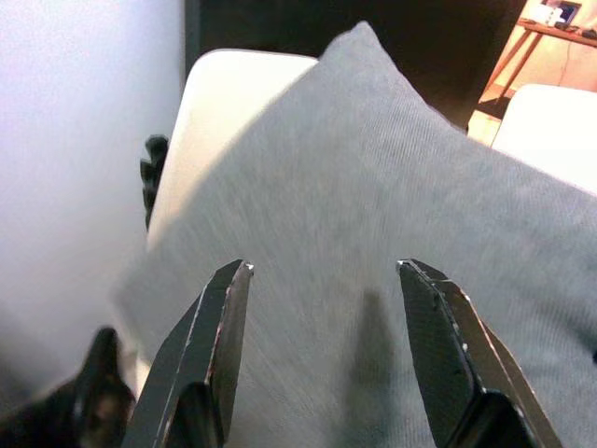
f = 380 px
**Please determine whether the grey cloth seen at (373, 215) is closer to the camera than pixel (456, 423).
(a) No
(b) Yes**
a

